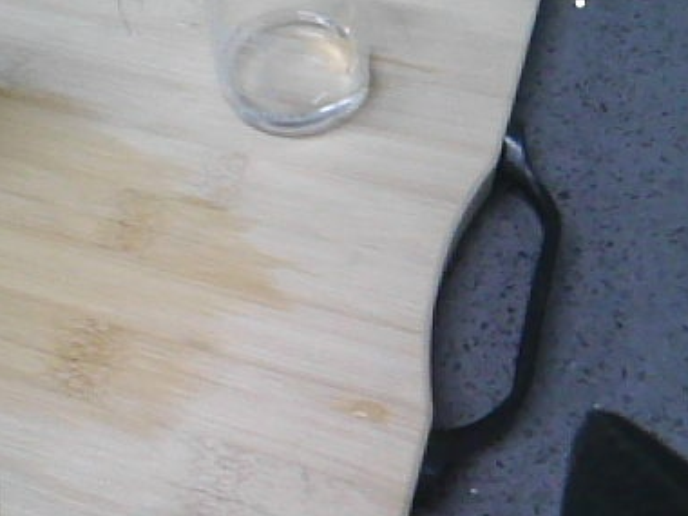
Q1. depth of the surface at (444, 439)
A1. 20.6 centimeters

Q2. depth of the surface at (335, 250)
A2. 22.7 centimeters

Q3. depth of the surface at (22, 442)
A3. 19.9 centimeters

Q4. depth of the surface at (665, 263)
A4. 24.7 centimeters

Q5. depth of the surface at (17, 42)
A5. 26.7 centimeters

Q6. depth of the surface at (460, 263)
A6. 24.6 centimeters

